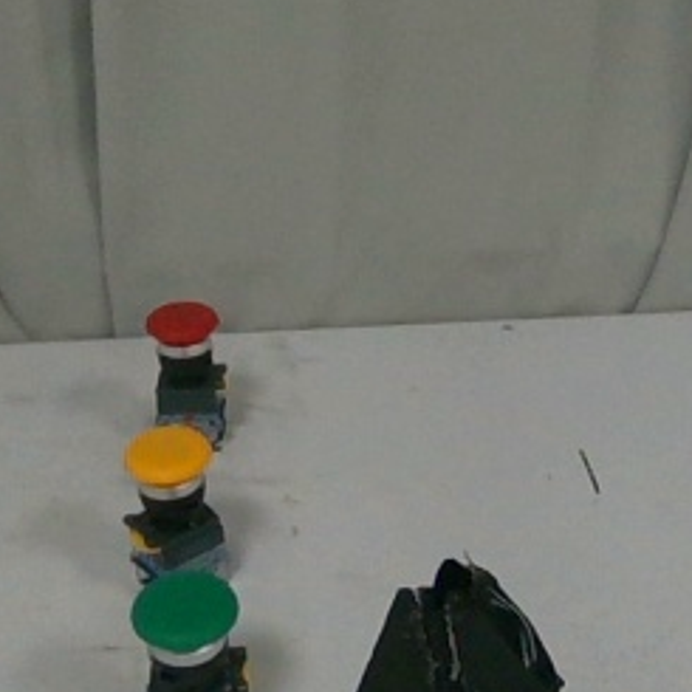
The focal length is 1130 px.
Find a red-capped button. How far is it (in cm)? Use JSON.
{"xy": [176, 323], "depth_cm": 58.2}
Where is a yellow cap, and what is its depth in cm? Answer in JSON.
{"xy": [165, 458], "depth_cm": 48.2}
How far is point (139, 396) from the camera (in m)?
0.66
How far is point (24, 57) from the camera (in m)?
0.59
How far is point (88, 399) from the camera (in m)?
0.66
